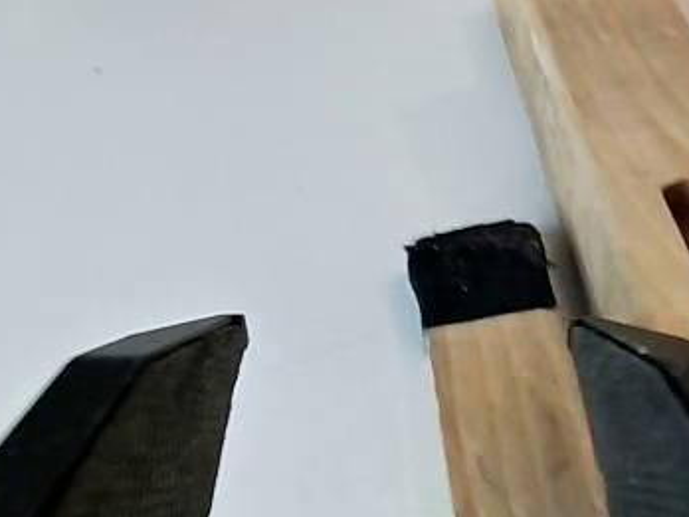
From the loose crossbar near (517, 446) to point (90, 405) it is 7.2 centimeters.
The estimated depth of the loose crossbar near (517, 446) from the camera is 10.4 centimeters.
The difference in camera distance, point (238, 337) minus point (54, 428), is 3.1 centimeters.
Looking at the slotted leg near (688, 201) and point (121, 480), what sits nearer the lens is point (121, 480).
